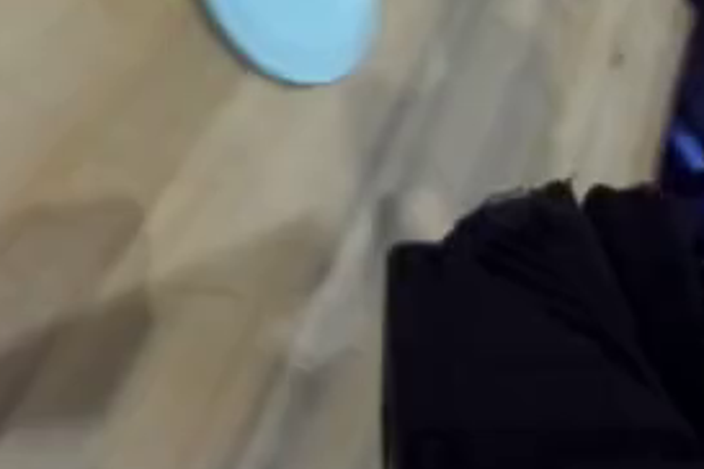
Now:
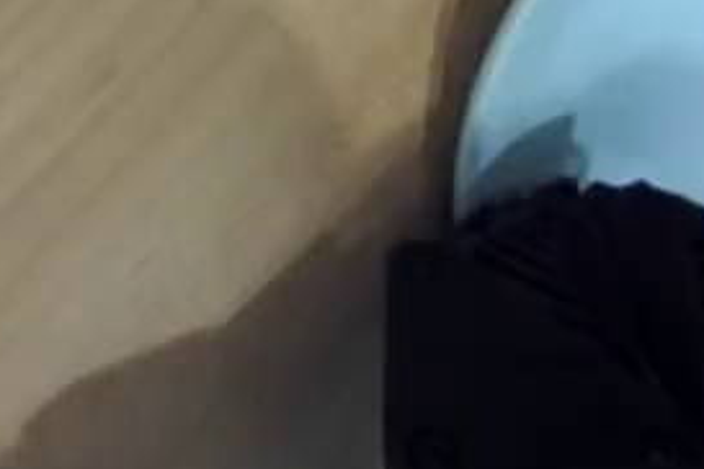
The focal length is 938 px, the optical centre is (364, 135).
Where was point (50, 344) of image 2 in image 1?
[10, 44]
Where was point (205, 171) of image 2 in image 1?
out of view
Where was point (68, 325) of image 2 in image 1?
[15, 39]
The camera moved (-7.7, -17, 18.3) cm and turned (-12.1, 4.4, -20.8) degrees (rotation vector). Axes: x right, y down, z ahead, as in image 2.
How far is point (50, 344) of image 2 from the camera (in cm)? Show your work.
Match in image 1: (10, 44)
Lens distortion: small
Without the rotation = (10, 44) rotated by (12.1, -4.4, 20.8) degrees = (1, -313)
Shift in y = -313 − 344 = -657 px
Pixels from centre = -313 − 135 = -448 px
Depth = (focal length × move down − pixels from centre × move ahead) / shift = (938 × (-17) − (-448) × 18.3) / (-657) = (-15946 − (-8198.4)) / (-657) = -7747.6 / (-657) = 11.8 cm
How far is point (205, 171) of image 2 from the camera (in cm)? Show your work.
Match in image 1: out of view, so can't triangulate
Depth ≈ 13.4 cm
